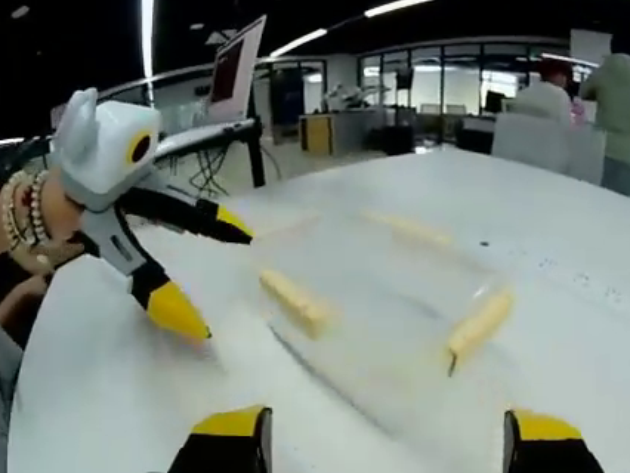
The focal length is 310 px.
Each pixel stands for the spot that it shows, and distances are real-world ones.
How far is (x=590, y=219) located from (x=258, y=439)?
0.589m

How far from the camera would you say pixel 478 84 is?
444.7 centimetres

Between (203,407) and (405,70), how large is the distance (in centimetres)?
563.6

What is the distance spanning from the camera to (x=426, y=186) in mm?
579

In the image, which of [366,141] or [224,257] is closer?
[224,257]

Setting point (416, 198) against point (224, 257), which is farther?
point (416, 198)

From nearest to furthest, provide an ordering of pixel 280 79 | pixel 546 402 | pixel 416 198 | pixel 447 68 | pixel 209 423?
pixel 209 423
pixel 546 402
pixel 416 198
pixel 447 68
pixel 280 79

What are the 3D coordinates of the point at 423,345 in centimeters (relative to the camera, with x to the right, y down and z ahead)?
(7.9, 8.1, 21.2)

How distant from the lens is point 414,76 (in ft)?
16.836

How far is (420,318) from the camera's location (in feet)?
0.788

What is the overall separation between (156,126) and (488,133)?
448.8 cm

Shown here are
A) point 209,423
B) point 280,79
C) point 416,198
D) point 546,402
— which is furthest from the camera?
point 280,79

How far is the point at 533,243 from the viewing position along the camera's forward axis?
13.11 inches

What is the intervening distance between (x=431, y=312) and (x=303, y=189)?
17.28 inches

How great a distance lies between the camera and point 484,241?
1.149 ft

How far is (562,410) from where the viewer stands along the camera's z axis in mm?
129

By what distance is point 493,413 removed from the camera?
0.478ft

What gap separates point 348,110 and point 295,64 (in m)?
1.761

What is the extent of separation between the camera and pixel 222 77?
0.771 meters

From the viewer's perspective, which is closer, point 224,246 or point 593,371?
point 593,371

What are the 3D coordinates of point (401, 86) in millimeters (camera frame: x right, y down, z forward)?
(1342, -2616, 4801)

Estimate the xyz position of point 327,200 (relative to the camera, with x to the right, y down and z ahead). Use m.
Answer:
(0.021, -0.064, 0.555)

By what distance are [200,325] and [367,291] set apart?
0.154 m
